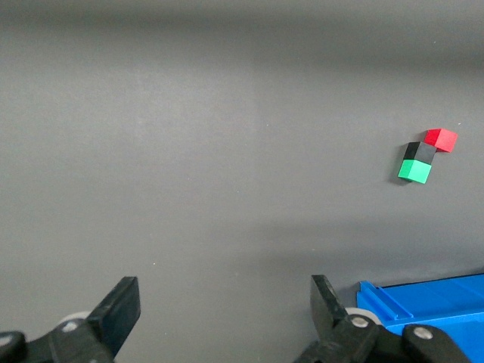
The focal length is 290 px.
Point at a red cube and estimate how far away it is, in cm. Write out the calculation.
Location: (442, 139)
Endpoints: (437, 148), (444, 129)
Span in the image = √((444 − 437)² + (148 − 129)²) = 20 px
True span ≈ 3.7 cm
Distance = focal length × true span / span in the image = 290 × 3.7 / 20 = 53.6 cm
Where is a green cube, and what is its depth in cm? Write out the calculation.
Location: (414, 170)
Endpoints: (411, 181), (418, 161)
Span in the image = √((418 − 411)² + (181 − 161)²) = 21 px
True span ≈ 3.9 cm
Distance = focal length × true span / span in the image = 290 × 3.9 / 21 = 53.9 cm
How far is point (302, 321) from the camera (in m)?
0.59
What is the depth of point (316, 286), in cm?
13.7
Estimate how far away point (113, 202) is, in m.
0.55
